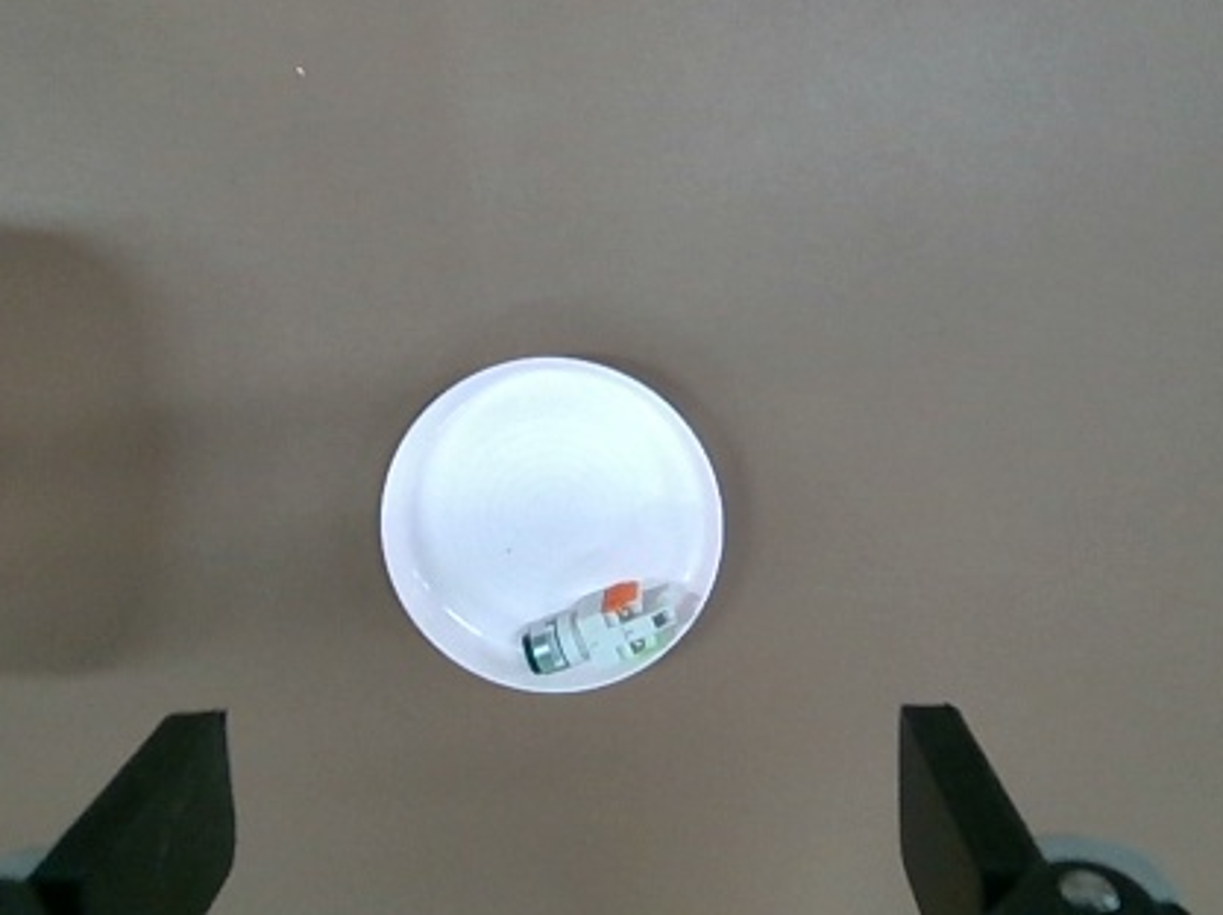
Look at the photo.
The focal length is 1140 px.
the white plate seen at x=546, y=485 physical width: 183 millimeters
estimated depth of the white plate seen at x=546, y=485: 624 millimeters
